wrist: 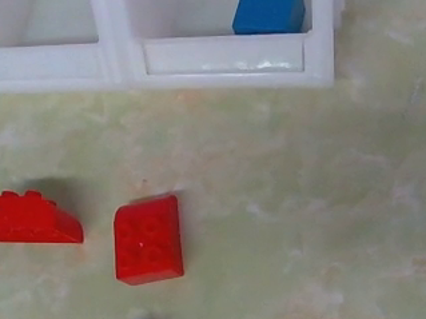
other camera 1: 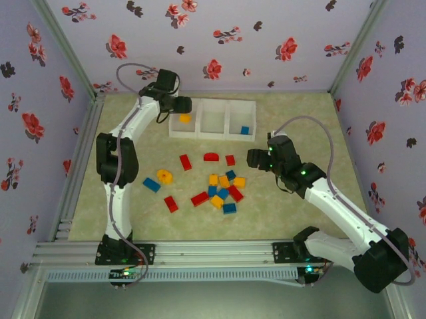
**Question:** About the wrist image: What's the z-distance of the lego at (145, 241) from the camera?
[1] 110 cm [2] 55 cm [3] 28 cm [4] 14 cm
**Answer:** 3

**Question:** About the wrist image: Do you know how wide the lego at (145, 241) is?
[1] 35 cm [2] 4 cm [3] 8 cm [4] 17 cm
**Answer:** 2

